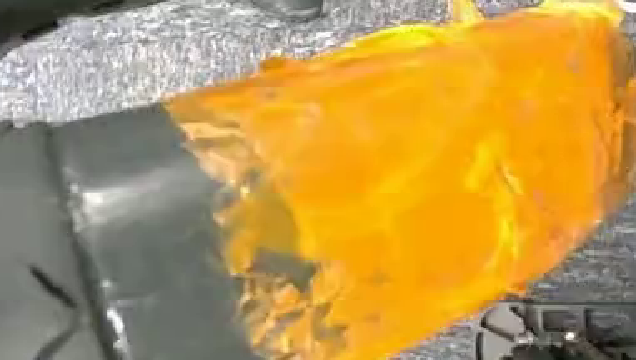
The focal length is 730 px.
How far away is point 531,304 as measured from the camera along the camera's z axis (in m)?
0.65

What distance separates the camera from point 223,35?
88.8 centimetres

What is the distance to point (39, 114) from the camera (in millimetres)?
1109

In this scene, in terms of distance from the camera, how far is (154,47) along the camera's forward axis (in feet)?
3.15

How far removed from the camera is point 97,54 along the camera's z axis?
1030 millimetres

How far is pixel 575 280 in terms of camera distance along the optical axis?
62.5 centimetres

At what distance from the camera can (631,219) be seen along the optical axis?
23.41 inches
